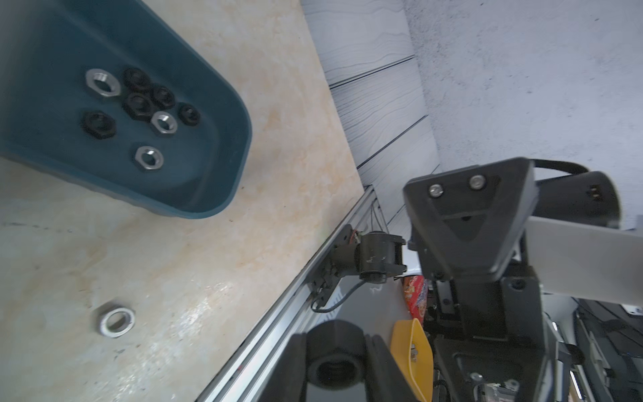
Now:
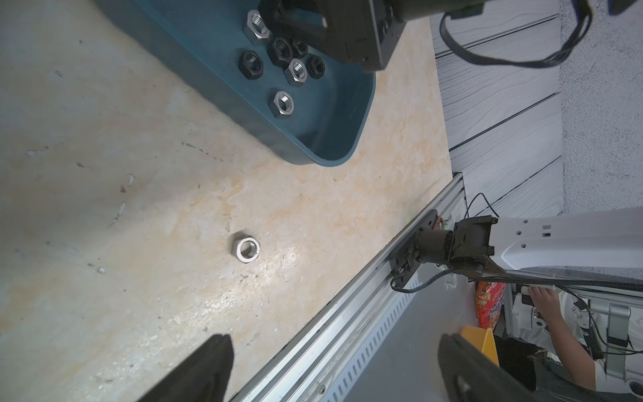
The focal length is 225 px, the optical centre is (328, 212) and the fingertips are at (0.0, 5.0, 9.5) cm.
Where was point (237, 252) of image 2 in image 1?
[103, 329]
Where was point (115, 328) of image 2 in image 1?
out of view
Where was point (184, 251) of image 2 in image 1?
[21, 348]
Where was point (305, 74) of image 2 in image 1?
[174, 124]
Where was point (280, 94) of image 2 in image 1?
[142, 149]
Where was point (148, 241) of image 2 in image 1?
out of view
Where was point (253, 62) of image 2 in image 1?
[102, 121]
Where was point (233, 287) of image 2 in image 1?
[104, 368]
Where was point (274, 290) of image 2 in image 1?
[165, 354]
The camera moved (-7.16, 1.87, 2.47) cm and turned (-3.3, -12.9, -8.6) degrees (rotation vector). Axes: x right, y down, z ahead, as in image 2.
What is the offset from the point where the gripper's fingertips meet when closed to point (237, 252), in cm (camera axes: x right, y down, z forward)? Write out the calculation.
Match in image 1: (103, 329)
Lens distortion: small
Without the rotation = (103, 329) rotated by (3.3, 12.9, 8.6) degrees = (180, 270)
Disparity in x = 180 − 237 = -57 px
Pixels from centre = 180 − 328 = -148 px
Depth = (focal length × move right − pixels from centre × move ahead) / disparity = (225 × (-7.16) − (-148) × 2.47) / (-57) = (-1611 − (-365.56)) / (-57) = -1245.44 / (-57) = 21.8 cm
Right of the camera ≈ -8.8 cm
Down from the camera ≈ 3.6 cm
From the fingertips = (right, down, depth) − fingertips = (-8.8, 3.6, 21.8) − (0.0, 5.0, 9.5) = (-8.8, -1.4, 12.3) cm
Between the fingers? no
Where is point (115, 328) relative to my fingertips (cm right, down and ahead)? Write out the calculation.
Match in image 1: out of view, so can't triangulate
Depth by eye ≈ 16.7 cm
Right of the camera ≈ -15.9 cm
Down from the camera ≈ 8.0 cm
From the fingertips = (right, down, depth) − fingertips = (-15.9, 8.0, 16.7) − (0.0, 5.0, 9.5) = (-15.9, 3.0, 7.2) cm
Between the fingers? no
